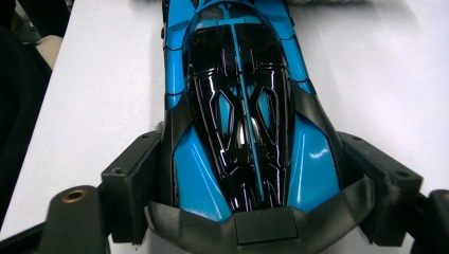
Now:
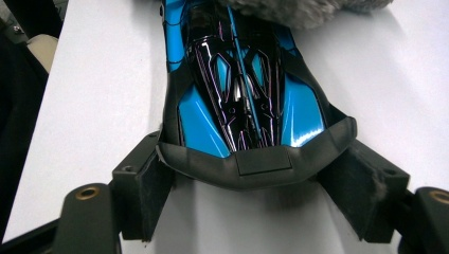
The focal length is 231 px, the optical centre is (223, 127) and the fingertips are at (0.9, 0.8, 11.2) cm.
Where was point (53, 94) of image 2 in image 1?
[53, 100]
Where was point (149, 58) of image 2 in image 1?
[151, 68]
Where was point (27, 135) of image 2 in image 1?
[28, 137]
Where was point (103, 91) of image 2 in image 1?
[102, 102]
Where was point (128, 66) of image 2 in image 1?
[129, 76]
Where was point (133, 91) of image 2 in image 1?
[132, 103]
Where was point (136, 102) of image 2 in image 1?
[134, 115]
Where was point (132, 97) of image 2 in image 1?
[131, 110]
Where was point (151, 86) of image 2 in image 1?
[150, 98]
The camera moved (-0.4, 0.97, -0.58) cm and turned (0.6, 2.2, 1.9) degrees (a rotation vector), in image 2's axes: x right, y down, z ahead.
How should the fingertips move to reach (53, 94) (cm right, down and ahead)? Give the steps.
In image 1: (53, 100)
Lens distortion: small
Corrected for the turn = (53, 100) rotated by (-0.6, -2.2, -1.9) degrees = (38, 108)
Disparity in x = 38 - 53 = -15 px
Pixels from centre = 38 - 223 = -185 px
Depth = (focal length * move right - pixels from centre * move ahead) / disparity = (231 * (-0.4) - (-185) * (-0.58)) / (-15) = (-92.4 - 107.3) / (-15) = -199.7 / (-15) = 13.3 cm
Right of the camera = (x - centre x) * depth / focal length = (53 - 223) * 13.3 / 231 = -9.8 cm
Down from the camera = (y - centre y) * depth / focal length = (94 - 127) * 13.3 / 231 = -1.9 cm
Offset = (right, down, depth) - fingertips = (-9.8, -1.9, 13.3) - (0.9, 0.8, 11.2) = (-10.7, -2.7, 2.1) cm
If I closed now, would that point be between the fingertips? no
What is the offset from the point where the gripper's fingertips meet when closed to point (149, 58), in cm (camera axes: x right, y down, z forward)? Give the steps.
In image 1: (151, 68)
Lens distortion: small
Corrected for the turn = (151, 68) rotated by (-0.6, -2.2, -1.9) degrees = (139, 72)
Disparity in y = 72 - 58 = 14 px
Pixels from centre = 72 - 127 = -55 px
Depth = (focal length * move down - pixels from centre * move ahead) / disparity = (231 * 0.97 - (-55) * (-0.58)) / 14 = (224.07 - 31.9) / 14 = 192.17 / 14 = 13.7 cm
Right of the camera = (x - centre x) * depth / focal length = (149 - 223) * 13.7 / 231 = -4.4 cm
Down from the camera = (y - centre y) * depth / focal length = (58 - 127) * 13.7 / 231 = -4.1 cm
Offset = (right, down, depth) - fingertips = (-4.4, -4.1, 13.7) - (0.9, 0.8, 11.2) = (-5.3, -4.9, 2.5) cm
If I closed now, would that point be between the fingertips? no
